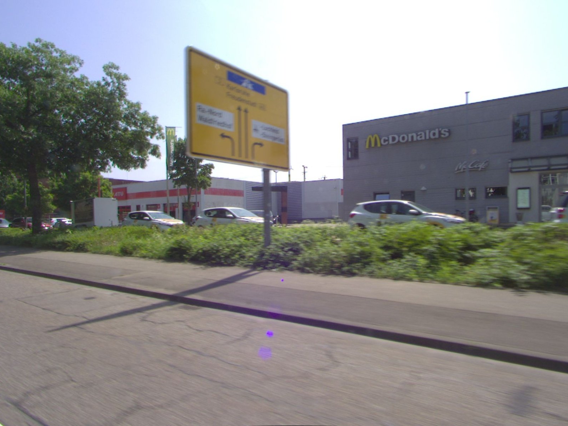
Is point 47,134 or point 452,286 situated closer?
point 452,286

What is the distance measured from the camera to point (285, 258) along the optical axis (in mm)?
9195

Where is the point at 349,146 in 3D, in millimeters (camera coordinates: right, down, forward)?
(5242, -5075, 27722)

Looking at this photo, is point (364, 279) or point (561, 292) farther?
point (364, 279)

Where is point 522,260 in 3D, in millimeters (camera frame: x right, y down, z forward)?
(4789, 905, 6875)

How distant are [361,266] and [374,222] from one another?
443 cm

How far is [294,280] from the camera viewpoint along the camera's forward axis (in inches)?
306

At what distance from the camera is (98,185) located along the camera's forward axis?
1602 inches

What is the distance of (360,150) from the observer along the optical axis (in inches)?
1057

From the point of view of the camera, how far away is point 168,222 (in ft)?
61.6

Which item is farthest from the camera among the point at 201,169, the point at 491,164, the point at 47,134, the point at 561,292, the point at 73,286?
the point at 201,169

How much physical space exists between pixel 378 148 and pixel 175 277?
20.9m

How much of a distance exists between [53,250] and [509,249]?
17.3m

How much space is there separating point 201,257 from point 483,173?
19510 mm

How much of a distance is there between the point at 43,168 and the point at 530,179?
94.3ft

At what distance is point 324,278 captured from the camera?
793 centimetres

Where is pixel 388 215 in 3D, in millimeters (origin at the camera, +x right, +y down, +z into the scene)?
(3619, 95, 11987)

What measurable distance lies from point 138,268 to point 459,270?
27.7 feet

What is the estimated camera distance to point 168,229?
16.4 metres

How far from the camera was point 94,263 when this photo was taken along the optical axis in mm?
11355

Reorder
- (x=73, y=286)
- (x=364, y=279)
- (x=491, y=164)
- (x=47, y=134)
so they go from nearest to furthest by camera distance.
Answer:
(x=364, y=279), (x=73, y=286), (x=47, y=134), (x=491, y=164)

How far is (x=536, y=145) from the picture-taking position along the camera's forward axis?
20.5 m

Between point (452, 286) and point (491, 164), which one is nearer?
point (452, 286)
